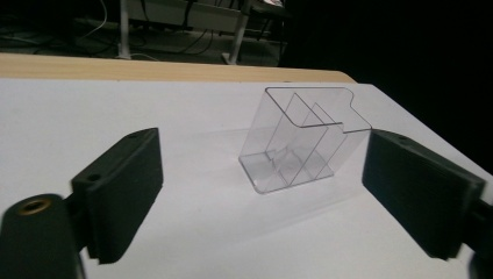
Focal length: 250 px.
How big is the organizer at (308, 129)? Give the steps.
Real span ~ 13.5 cm
Edge pixels: (245, 140), (362, 140)
Span in pixels = 362 - 245 = 117 px
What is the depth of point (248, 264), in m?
0.22
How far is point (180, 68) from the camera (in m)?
0.47
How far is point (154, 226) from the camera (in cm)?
22.4
